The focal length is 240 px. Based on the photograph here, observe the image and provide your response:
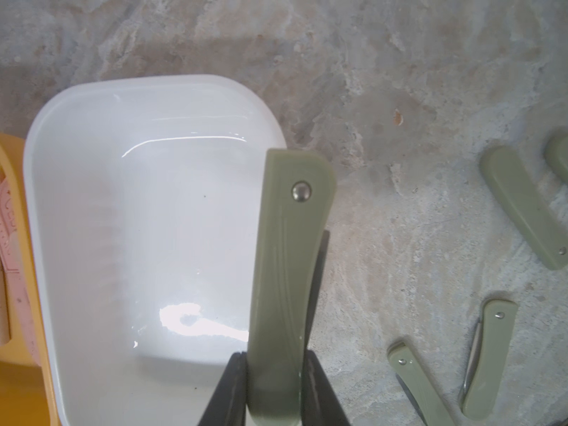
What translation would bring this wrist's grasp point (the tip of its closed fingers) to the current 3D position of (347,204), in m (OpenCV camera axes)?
(0.057, -0.061, 0.110)

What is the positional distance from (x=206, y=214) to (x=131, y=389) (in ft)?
0.561

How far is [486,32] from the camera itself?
19.1 cm

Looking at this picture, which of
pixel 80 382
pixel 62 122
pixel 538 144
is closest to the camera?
pixel 62 122

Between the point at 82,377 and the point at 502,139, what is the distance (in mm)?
367

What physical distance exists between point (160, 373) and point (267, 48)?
29.1 cm

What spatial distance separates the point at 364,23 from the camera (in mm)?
193

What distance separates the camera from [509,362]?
0.210 meters

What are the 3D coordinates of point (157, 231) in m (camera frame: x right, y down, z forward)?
(-0.114, 0.016, 0.209)

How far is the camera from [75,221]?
171 mm

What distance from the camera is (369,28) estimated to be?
0.194 metres

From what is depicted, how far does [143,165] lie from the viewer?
20.4 centimetres

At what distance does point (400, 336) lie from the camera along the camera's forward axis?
8.30 inches

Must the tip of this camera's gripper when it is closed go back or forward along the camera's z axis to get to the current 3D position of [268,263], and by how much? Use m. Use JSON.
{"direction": "back", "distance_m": 0.017}

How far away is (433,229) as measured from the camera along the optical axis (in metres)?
0.202

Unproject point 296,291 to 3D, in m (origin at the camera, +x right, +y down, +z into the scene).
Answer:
(0.004, 0.024, 0.077)

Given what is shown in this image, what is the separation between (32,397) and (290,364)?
318 millimetres

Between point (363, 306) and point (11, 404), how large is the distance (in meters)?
0.352

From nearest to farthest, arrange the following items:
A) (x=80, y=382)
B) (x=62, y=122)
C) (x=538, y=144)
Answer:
(x=62, y=122) → (x=80, y=382) → (x=538, y=144)

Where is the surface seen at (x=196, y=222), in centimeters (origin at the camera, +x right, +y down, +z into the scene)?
(-7.7, 0.8, 20.7)

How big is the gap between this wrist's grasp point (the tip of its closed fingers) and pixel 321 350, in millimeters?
141

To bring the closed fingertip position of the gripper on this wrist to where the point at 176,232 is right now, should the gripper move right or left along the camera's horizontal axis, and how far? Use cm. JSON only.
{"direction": "left", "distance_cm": 9.2}

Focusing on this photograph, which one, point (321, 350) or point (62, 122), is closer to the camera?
point (62, 122)

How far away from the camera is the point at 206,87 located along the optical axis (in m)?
0.138

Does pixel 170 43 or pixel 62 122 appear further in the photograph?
pixel 170 43

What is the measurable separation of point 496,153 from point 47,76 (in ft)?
1.224
